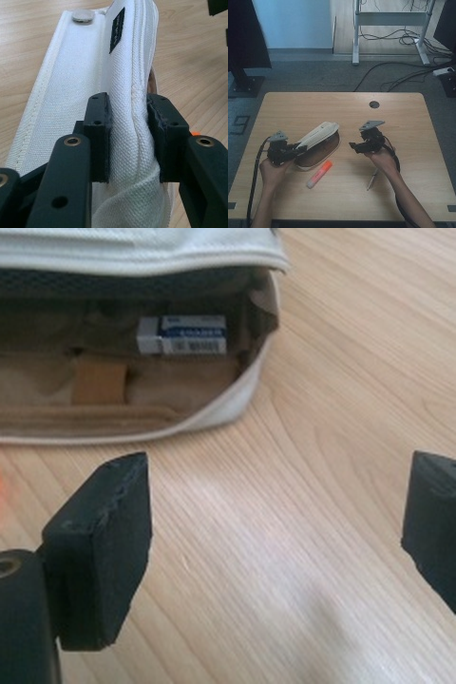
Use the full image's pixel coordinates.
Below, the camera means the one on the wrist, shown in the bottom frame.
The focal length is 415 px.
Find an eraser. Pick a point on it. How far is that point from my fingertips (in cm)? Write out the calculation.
Where the fingertips would meet: at (275, 479), depth ≈ 11.2 cm
Eraser: at (181, 334), depth ≈ 20.0 cm
Forward = object depth − fingertip depth = 20.0 − 11.2 = 8.8 cm
Right of the fingertips ≈ -3.8 cm
Down from the fingertips ≈ -6.5 cm
Distance = √(forward² + right² + down²) = √(8.8² + (-3.8)² + (-6.5)²) = 11.6 cm
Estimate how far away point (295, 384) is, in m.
0.20
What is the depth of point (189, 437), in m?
0.19
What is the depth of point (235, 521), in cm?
16.8
